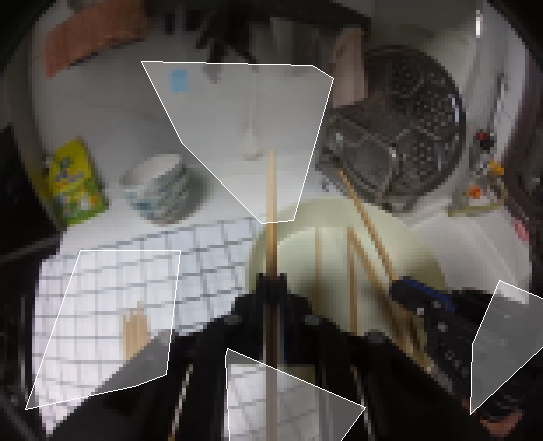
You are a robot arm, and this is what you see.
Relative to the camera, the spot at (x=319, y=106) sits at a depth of 17 inches.
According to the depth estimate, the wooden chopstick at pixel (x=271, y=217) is 6 inches from the camera.
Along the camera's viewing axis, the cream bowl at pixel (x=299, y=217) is 12 inches out.
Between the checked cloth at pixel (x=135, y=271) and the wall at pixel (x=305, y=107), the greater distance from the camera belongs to the wall.
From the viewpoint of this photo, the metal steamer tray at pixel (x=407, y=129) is 11 inches away.
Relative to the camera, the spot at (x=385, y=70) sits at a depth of 11 inches.
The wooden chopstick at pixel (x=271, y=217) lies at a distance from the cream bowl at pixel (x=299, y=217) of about 6 inches.
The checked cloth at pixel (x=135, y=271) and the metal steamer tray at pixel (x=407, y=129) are 20 inches apart.
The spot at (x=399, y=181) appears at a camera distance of 13 inches.
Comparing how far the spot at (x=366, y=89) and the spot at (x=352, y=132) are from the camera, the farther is the spot at (x=352, y=132).
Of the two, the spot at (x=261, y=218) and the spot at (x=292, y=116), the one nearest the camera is the spot at (x=261, y=218).
